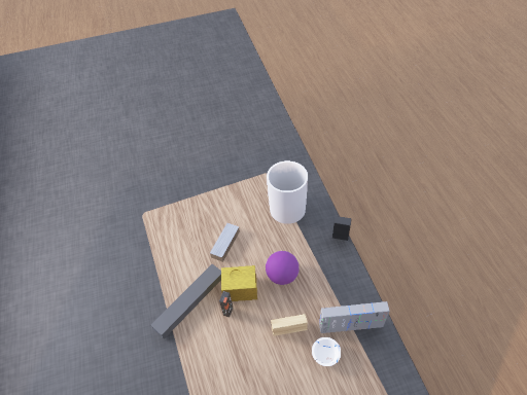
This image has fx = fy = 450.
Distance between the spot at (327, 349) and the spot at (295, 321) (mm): 76
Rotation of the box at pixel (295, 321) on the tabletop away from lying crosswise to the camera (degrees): 9
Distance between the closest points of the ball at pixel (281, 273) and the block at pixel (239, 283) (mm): 20
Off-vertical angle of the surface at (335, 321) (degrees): 1
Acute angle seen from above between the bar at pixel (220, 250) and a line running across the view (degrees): 67
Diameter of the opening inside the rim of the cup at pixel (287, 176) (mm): 78
